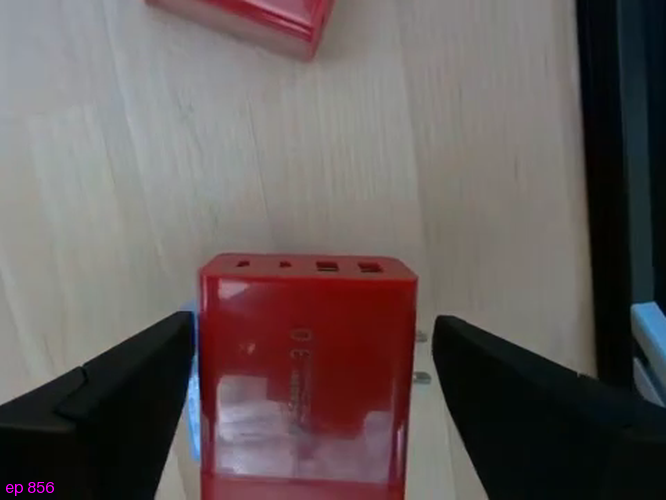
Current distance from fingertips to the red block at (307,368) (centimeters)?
2
